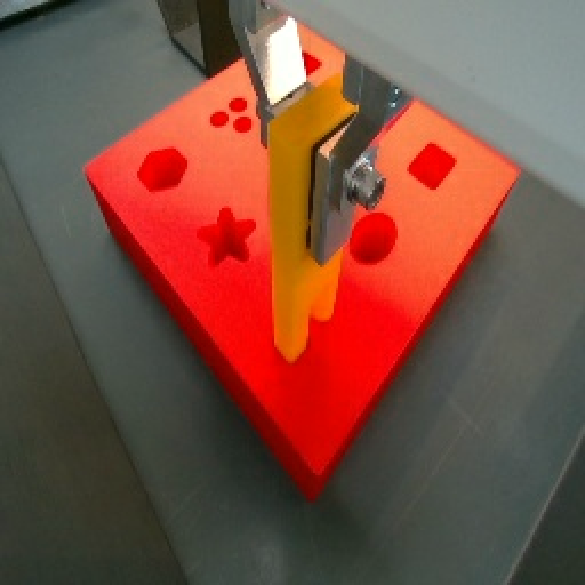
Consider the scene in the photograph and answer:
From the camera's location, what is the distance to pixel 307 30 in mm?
347

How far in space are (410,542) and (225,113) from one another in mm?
264

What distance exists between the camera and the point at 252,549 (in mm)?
203

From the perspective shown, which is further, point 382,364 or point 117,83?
point 117,83

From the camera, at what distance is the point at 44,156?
13.31 inches

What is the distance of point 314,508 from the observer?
0.212 m

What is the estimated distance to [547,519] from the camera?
0.211 meters

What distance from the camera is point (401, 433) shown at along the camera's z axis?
9.15 inches

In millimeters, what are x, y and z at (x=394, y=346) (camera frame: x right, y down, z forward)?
(62, 22, 203)

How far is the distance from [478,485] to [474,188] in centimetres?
15.1

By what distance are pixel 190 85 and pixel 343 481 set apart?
0.340m

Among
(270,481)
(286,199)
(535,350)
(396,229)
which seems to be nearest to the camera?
(286,199)

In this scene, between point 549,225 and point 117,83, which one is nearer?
point 549,225

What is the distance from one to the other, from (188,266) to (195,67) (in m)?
0.258

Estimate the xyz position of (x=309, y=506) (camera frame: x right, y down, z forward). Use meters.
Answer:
(0.014, 0.095, 0.213)

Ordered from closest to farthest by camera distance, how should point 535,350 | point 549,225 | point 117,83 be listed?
1. point 535,350
2. point 549,225
3. point 117,83

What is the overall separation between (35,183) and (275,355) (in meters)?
0.273

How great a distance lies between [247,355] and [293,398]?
0.104 feet

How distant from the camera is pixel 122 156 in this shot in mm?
267

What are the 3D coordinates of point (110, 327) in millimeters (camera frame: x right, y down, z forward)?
(-128, 18, 261)

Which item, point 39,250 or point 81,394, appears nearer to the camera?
point 81,394

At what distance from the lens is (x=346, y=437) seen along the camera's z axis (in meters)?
0.182

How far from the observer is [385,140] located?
278 mm
